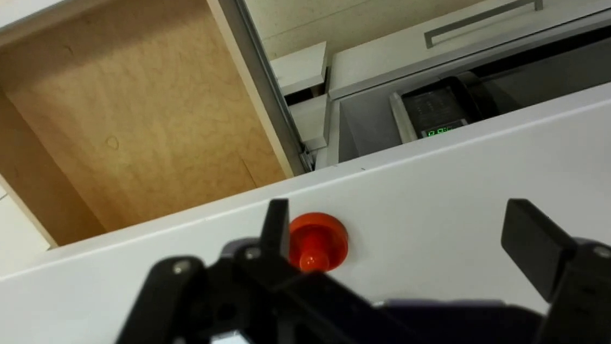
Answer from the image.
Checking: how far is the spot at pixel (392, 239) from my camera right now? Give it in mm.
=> 472 mm
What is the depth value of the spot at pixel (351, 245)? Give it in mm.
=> 479 mm
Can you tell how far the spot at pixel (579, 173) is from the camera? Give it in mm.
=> 416 mm
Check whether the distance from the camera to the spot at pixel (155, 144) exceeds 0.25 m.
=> yes
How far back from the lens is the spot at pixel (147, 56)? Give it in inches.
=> 21.7 in
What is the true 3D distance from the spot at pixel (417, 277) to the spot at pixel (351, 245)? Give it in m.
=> 0.100 m
